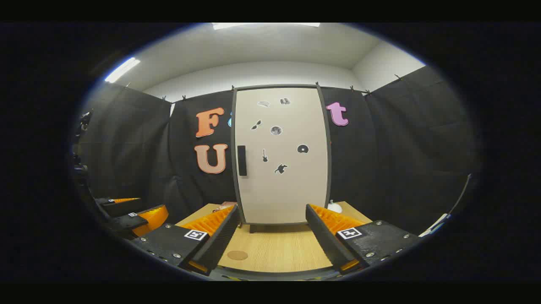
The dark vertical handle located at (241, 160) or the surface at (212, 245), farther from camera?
The dark vertical handle located at (241, 160) is further.
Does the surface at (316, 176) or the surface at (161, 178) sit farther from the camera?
Looks like the surface at (161, 178).
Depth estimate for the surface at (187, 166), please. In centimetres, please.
100.8 cm from the camera.
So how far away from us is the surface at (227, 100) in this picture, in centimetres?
103.6 cm from the camera.
